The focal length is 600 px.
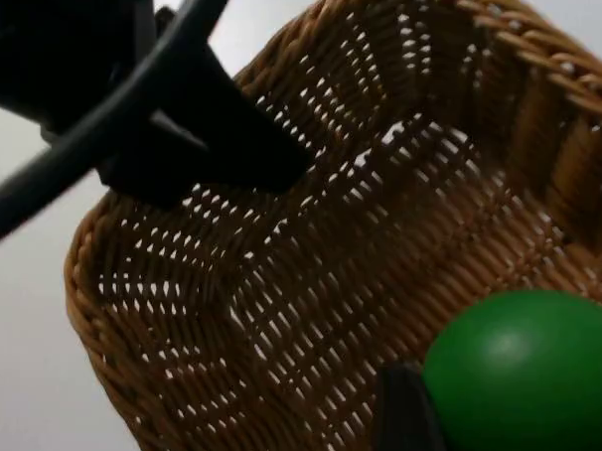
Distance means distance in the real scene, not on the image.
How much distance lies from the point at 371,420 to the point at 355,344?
3.8cm

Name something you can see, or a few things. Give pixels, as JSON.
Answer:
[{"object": "green ball", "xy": [526, 380]}]

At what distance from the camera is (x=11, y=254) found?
1.494ft

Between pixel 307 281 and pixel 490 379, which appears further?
pixel 307 281

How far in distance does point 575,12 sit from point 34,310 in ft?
1.469

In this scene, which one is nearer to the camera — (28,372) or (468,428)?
(468,428)

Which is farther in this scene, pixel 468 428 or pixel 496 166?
pixel 496 166

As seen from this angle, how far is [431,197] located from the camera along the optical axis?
331 millimetres

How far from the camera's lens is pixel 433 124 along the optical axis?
13.44 inches

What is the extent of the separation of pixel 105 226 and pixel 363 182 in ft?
0.474

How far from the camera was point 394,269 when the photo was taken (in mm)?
321

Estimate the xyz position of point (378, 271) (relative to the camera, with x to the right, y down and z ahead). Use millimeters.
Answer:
(42, 25, 322)

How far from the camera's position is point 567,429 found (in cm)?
9.5

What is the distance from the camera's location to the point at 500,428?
0.097m

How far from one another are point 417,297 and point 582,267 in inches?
3.19

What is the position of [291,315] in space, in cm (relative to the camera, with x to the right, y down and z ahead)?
(-0.5, 4.8, 32.2)

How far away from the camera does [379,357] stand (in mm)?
307

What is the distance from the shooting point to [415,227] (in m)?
0.327
